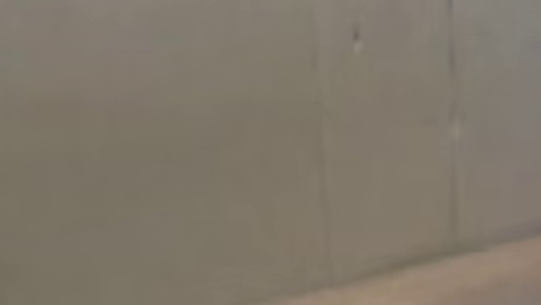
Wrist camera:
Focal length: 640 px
**Is the distance from the camera to pixel (x=50, y=300) greater than the distance to pixel (x=514, y=113)?
Options: No | Yes**
No

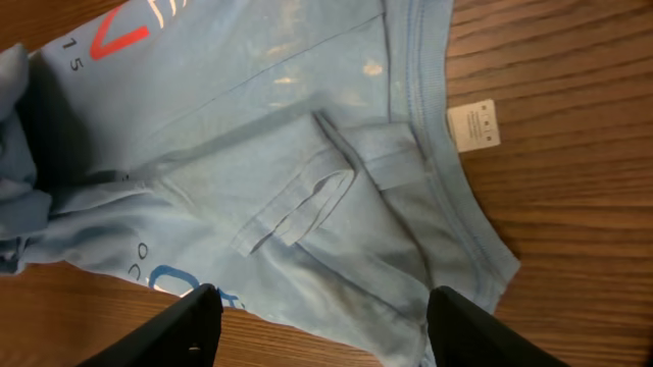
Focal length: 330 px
**Is the distance from the camera to pixel (x=535, y=40) greater than the distance to pixel (x=95, y=165)?
Options: Yes | No**
No

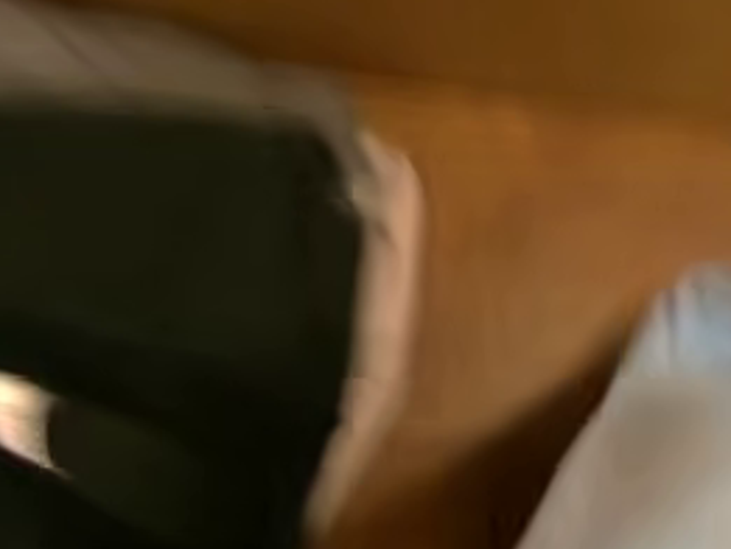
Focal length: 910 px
**Is the distance from the camera to pixel (x=628, y=418) greater than the distance to pixel (x=49, y=105)?
Options: No | Yes**
Yes

